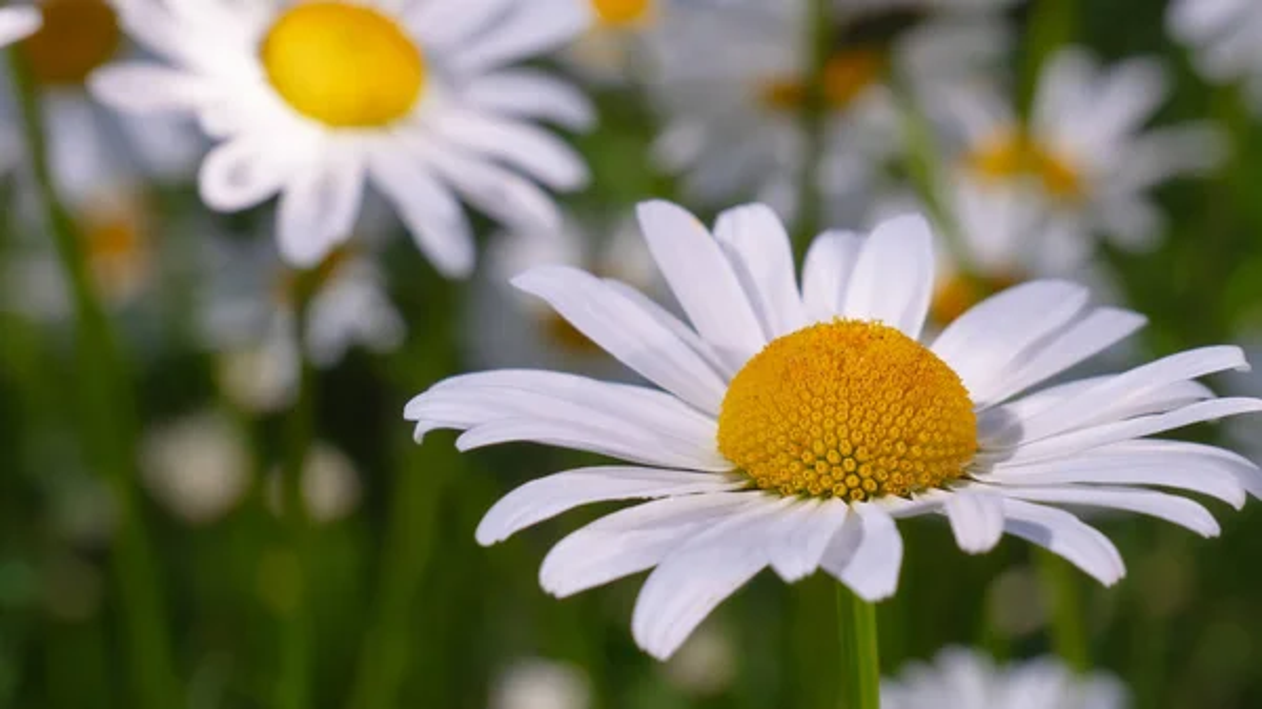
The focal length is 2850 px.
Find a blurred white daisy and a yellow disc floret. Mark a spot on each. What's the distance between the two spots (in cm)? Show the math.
Blurred white daisy: pixel (1084, 150), depth ≈ 41.0 cm
Yellow disc floret: pixel (848, 415), depth ≈ 19.2 cm
Gap across the image ≈ 6.1 cm
Depth gap = 41.0 − 19.2 = 21.8 cm
Distance = √(gap across the image² + depth gap²) = √(6.1² + 21.8²) = 22.6 cm
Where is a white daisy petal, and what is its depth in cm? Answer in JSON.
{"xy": [589, 493], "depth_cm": 18.1}
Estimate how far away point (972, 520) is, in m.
0.171
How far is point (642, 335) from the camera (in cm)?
20.4
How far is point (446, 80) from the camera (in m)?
0.289
